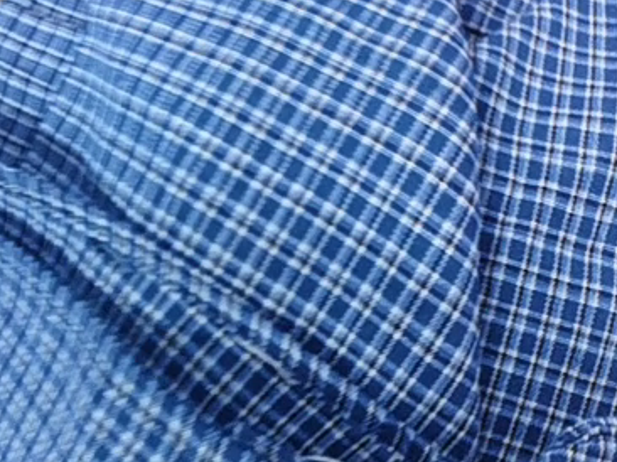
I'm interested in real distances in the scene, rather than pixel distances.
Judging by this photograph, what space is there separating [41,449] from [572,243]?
128mm

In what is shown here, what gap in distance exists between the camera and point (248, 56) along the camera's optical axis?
12.4cm

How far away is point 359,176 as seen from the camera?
115 mm

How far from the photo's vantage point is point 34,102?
15.5 centimetres

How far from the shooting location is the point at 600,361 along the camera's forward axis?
0.361 ft

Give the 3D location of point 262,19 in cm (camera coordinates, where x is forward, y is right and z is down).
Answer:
(12.6, -0.9, -4.8)

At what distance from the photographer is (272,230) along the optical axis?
0.12 meters

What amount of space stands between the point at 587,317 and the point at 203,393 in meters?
0.08

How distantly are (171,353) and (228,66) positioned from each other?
64 millimetres

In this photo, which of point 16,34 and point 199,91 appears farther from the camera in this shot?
point 16,34

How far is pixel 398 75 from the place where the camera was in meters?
0.12

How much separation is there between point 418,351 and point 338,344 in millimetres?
16

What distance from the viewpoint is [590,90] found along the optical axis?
12.1 centimetres

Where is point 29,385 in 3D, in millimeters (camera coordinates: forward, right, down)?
(123, -66, 37)

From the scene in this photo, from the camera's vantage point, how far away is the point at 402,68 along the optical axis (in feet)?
0.38

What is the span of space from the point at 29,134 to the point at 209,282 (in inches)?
3.18

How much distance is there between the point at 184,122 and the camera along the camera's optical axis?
0.409 ft

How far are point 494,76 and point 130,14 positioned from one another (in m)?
0.09

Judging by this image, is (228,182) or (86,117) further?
(86,117)

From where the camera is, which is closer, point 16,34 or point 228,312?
point 228,312

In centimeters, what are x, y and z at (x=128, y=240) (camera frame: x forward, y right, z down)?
(12.2, -3.9, 0.2)
